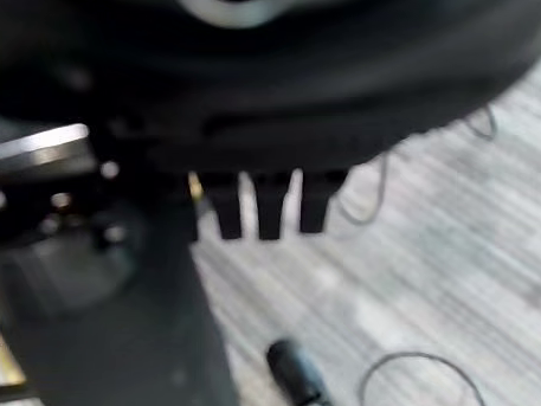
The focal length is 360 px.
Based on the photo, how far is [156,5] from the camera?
0.044 metres

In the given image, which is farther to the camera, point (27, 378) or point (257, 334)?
point (257, 334)

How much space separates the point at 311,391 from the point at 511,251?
0.362 meters

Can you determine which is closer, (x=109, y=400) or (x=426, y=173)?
(x=109, y=400)

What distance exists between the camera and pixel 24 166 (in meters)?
0.054

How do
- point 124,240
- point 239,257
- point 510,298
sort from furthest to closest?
point 239,257
point 510,298
point 124,240

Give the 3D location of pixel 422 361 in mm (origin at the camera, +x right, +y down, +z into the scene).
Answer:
(224, 235, 511)

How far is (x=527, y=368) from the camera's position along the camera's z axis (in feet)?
1.569

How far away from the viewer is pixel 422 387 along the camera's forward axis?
1.639 ft

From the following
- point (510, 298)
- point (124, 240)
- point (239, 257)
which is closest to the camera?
point (124, 240)

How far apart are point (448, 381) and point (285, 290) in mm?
274

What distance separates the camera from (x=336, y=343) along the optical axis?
0.547 metres

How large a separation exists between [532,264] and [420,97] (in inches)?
23.60

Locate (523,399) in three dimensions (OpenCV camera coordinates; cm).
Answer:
(34.6, 26.9, 46.7)

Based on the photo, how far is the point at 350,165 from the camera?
6.6cm

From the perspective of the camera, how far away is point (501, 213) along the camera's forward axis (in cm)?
55.5

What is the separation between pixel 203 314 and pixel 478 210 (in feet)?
1.971

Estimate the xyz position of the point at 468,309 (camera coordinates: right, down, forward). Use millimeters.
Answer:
(293, 158, 521)

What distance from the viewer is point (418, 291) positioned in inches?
21.47

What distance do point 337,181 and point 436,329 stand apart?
0.517 m

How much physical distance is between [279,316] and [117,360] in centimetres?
55.4

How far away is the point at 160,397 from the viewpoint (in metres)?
0.061
